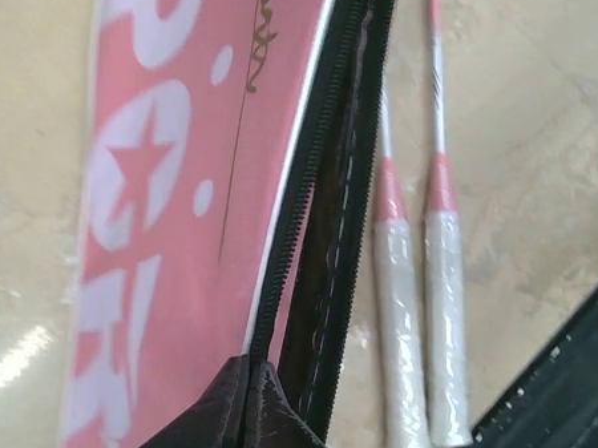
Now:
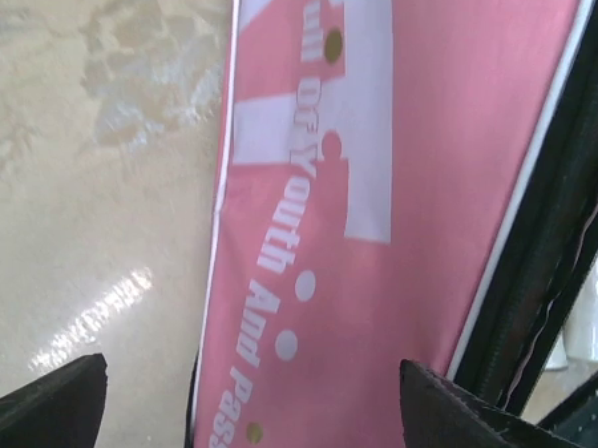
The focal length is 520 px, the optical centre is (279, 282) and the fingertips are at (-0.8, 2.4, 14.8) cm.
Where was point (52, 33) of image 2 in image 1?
[28, 215]
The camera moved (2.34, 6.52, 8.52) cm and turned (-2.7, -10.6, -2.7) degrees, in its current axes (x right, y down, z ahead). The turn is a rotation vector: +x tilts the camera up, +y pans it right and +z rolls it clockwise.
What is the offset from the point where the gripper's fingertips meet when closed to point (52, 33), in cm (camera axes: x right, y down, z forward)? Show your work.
Same point in image 1: (28, 215)
Lens distortion: small
Corrected for the turn = (28, 215) rotated by (2.7, 10.6, 2.7) degrees = (140, 186)
Disparity in y = 186 - 33 = 153 px
Pixels from centre = 186 - 282 = -96 px
Depth = (focal length × move down - pixels from centre × move ahead) / disparity = (520 × 6.52 - (-96) × 8.52) / 153 = (3390.4 - (-817.92)) / 153 = 4208.32 / 153 = 27.5 cm
Right of the camera ≈ -12.2 cm
Down from the camera ≈ -13.3 cm
Offset = (right, down, depth) - fingertips = (-12.2, -13.3, 27.5) - (-0.8, 2.4, 14.8) = (-11.4, -15.7, 12.7) cm
Would the fingertips close on that exact spot? no
